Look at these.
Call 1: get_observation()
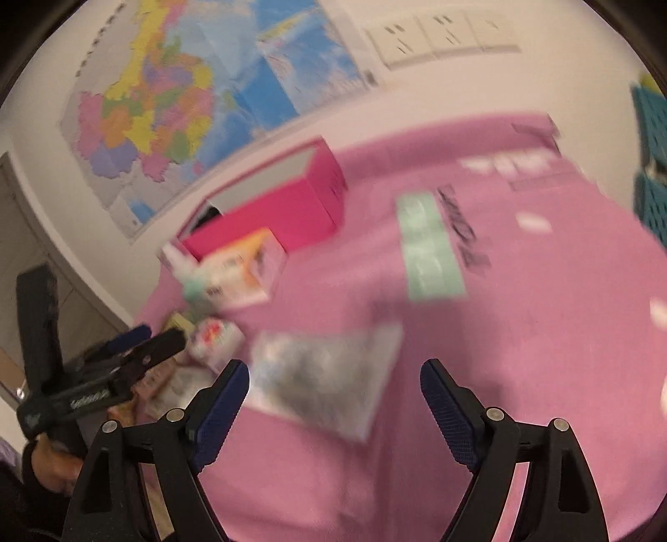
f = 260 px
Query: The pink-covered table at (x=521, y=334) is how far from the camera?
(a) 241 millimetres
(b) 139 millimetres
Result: (b)
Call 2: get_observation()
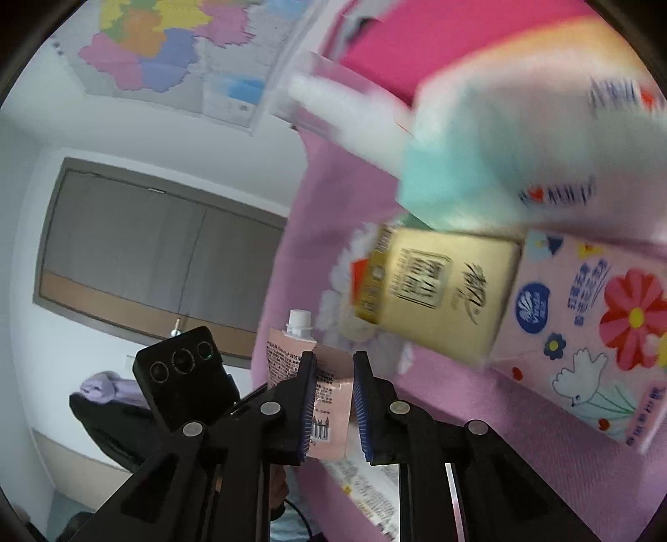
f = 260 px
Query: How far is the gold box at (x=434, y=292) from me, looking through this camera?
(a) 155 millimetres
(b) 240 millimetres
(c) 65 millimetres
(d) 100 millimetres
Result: (d)
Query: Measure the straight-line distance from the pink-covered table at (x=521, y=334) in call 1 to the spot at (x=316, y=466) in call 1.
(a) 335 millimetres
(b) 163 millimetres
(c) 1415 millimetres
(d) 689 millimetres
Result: (b)
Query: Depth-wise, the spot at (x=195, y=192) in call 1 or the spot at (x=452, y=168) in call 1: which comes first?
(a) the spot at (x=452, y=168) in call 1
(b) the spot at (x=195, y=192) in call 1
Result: (a)
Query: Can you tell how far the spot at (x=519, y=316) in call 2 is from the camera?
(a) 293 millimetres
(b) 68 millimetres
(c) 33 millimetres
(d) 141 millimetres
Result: (b)
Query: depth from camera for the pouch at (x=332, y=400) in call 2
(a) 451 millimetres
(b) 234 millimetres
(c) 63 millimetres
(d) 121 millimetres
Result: (d)
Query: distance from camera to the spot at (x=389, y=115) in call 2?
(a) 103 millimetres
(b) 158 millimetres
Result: (a)
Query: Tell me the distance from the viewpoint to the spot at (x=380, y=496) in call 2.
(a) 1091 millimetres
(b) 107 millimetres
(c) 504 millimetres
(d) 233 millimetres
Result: (b)
